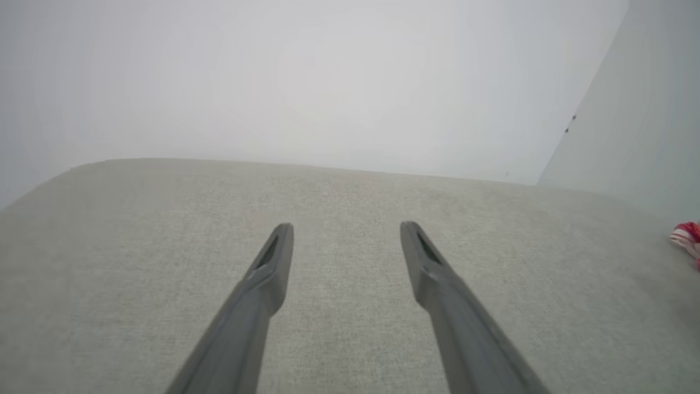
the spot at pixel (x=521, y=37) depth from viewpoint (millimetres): 565
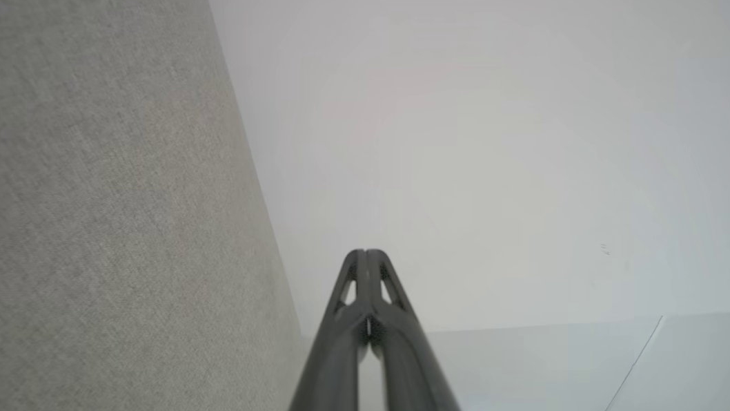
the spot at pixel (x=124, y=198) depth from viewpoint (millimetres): 193
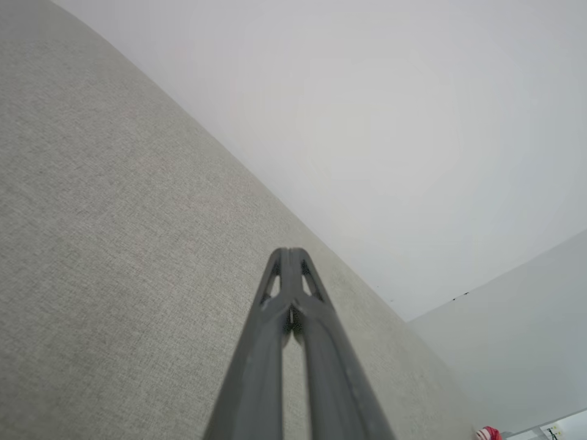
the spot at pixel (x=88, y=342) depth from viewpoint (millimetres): 167
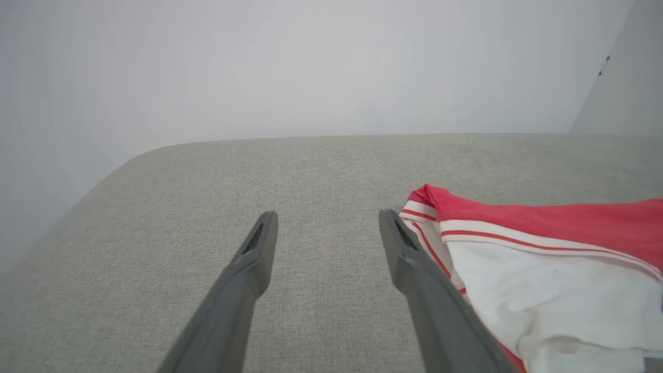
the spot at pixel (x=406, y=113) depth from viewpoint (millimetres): 634
